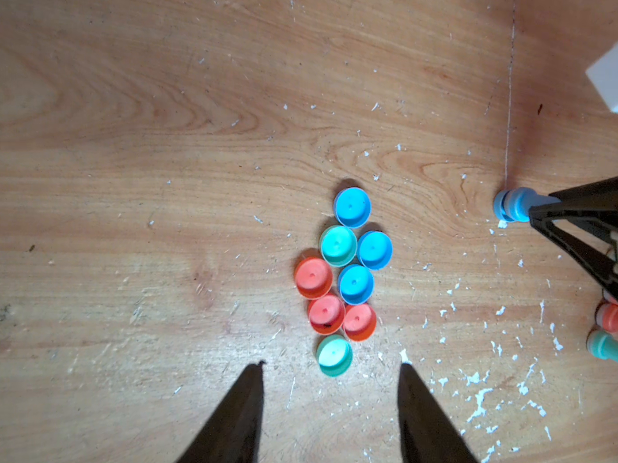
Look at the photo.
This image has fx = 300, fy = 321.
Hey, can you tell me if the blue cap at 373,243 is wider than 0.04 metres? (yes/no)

no

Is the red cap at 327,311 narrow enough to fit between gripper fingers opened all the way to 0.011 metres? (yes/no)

no

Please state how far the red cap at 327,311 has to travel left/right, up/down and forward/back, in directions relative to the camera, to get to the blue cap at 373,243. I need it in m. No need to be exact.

right: 0.03 metres; up: 0.04 metres; forward: 0.01 metres

